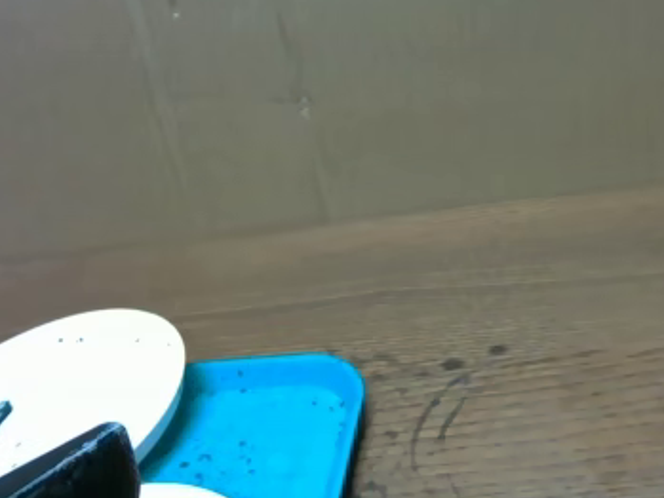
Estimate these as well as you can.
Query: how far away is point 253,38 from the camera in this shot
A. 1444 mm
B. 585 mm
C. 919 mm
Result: B. 585 mm
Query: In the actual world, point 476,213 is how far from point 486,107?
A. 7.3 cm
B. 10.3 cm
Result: B. 10.3 cm
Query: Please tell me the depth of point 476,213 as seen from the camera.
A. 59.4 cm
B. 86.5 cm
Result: A. 59.4 cm
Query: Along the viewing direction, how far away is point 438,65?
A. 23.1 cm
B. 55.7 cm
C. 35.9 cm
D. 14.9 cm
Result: B. 55.7 cm
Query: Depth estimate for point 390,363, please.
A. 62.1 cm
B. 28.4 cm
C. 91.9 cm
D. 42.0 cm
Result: D. 42.0 cm
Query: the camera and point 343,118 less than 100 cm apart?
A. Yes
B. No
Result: A. Yes
